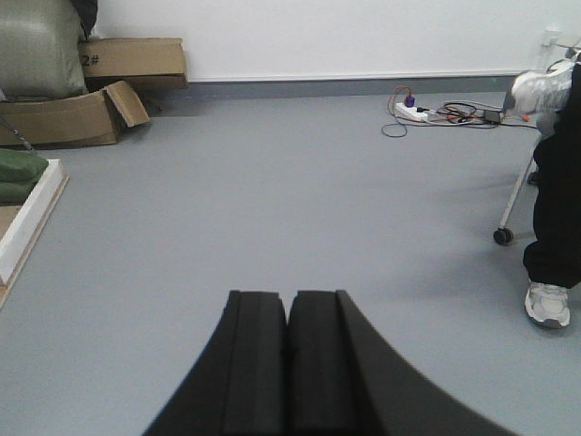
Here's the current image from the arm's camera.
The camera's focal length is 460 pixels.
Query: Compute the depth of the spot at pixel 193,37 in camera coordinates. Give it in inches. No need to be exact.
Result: Its depth is about 99 inches.
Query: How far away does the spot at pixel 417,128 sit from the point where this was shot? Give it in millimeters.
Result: 2446 millimeters or so.
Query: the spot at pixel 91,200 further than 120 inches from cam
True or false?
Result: False.
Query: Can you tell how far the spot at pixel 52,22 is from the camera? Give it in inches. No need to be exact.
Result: I'd estimate 78 inches.
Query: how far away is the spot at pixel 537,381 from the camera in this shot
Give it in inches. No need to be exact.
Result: 47 inches, roughly.
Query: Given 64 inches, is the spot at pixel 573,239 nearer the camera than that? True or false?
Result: True.
